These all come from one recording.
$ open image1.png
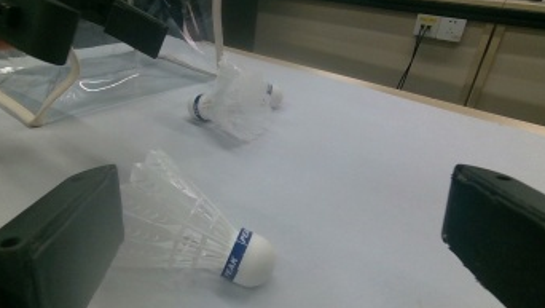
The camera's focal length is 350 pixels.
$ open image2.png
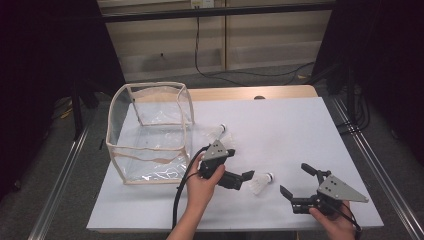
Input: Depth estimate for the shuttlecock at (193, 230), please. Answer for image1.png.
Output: 161 mm
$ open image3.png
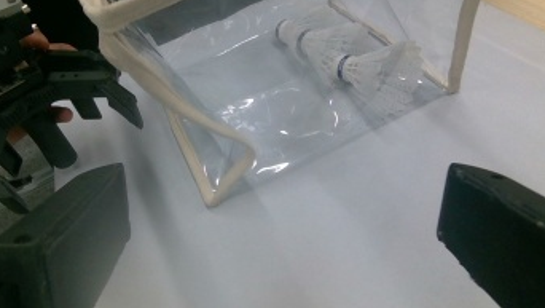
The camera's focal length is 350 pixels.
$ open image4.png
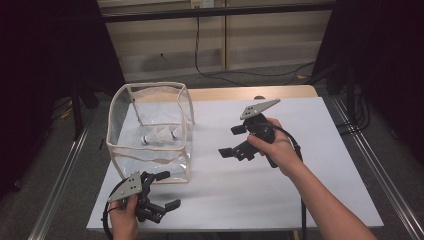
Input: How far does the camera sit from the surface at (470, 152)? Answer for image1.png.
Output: 330 mm
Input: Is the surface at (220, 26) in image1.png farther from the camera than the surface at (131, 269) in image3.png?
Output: Yes
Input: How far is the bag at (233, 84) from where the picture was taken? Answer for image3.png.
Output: 383 mm
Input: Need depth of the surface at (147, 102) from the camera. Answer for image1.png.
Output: 377 mm
